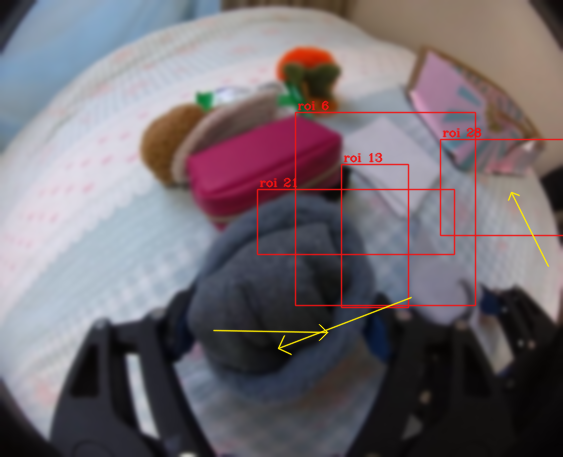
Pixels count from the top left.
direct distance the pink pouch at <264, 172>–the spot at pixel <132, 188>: 0.12 metres.
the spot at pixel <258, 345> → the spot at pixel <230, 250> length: 0.04 metres.
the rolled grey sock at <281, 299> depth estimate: 0.07 metres.
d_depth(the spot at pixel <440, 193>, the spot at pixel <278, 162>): 0.05 metres.
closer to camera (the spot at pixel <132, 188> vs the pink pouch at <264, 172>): The pink pouch at <264, 172>.
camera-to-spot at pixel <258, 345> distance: 0.07 metres.
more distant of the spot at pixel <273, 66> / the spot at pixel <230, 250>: The spot at pixel <273, 66>.
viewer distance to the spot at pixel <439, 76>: 0.18 metres.
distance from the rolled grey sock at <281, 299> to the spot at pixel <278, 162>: 0.08 metres.
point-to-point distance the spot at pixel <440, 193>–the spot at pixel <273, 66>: 0.27 metres.
